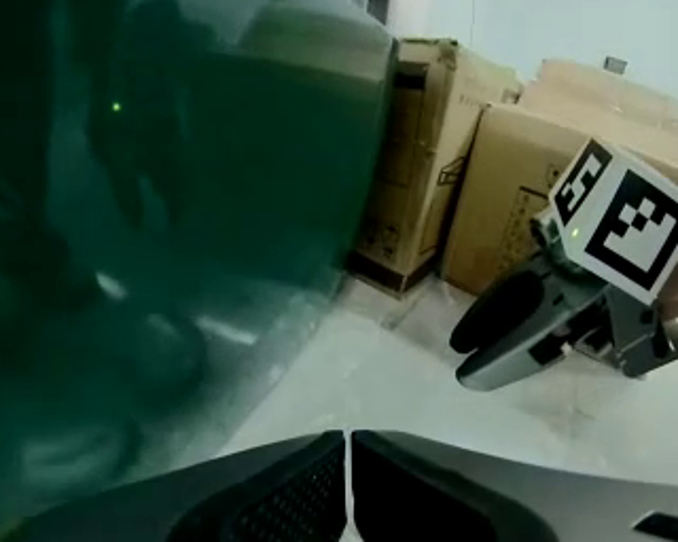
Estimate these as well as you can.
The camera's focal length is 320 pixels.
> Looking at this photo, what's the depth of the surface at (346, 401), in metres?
around 0.503 m
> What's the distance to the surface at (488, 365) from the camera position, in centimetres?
around 20.9 cm
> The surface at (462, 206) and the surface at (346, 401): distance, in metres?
around 0.507 m
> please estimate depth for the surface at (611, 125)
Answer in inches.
around 26.5 in
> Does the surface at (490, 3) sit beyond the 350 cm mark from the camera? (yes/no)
no
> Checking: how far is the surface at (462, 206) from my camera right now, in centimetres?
around 71.3 cm
